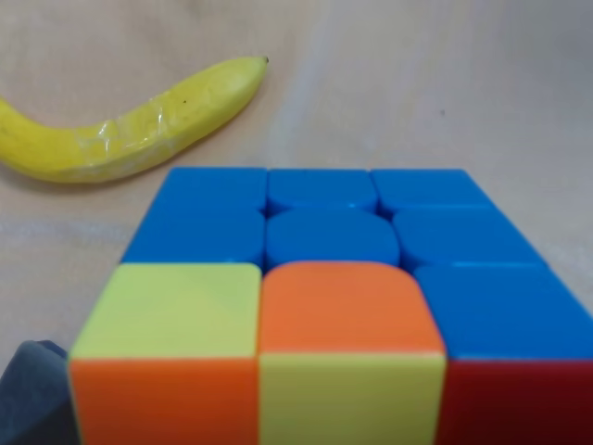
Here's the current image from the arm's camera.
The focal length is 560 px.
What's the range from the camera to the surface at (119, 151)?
13.4 inches
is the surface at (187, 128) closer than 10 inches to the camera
nope
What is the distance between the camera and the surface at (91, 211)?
14.6 inches
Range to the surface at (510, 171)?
13.1 inches
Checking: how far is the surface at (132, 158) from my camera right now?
13.6 inches
